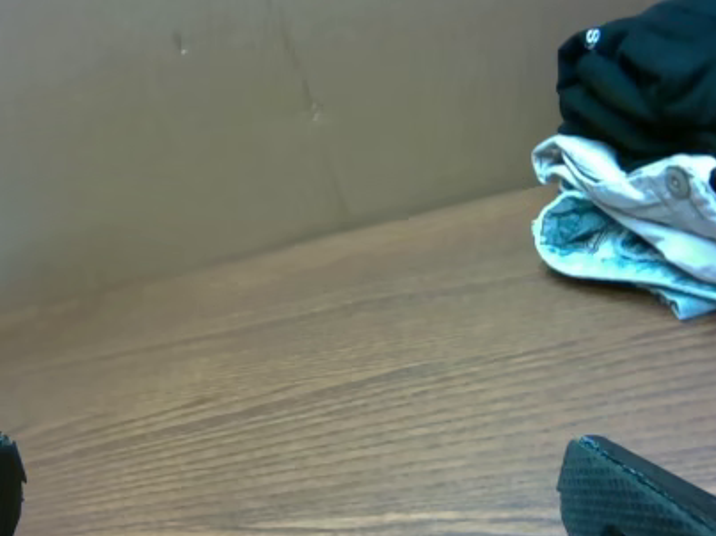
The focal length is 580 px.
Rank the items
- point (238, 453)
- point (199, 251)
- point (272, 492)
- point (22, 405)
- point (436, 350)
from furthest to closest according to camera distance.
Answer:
1. point (199, 251)
2. point (22, 405)
3. point (436, 350)
4. point (238, 453)
5. point (272, 492)

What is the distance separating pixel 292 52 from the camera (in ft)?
1.83

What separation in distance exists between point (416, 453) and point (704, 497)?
11.07 inches

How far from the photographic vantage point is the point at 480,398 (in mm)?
371

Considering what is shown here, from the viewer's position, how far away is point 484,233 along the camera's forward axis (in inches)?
21.89

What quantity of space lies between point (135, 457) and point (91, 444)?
0.05 meters

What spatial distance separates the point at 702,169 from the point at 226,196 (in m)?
0.46

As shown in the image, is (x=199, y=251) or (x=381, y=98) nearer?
(x=381, y=98)

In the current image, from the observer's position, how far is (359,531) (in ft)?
1.01

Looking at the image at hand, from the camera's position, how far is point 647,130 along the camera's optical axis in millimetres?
383

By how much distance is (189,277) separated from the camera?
26.34 inches

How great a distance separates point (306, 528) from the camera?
318 millimetres

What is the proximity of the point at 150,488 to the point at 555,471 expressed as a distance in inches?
9.92

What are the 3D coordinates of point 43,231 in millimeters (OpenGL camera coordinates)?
(-388, 45, -670)

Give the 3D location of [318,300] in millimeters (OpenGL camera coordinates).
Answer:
(-37, -30, -531)

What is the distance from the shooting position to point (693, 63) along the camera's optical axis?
0.35 metres

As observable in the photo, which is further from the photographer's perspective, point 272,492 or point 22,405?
point 22,405
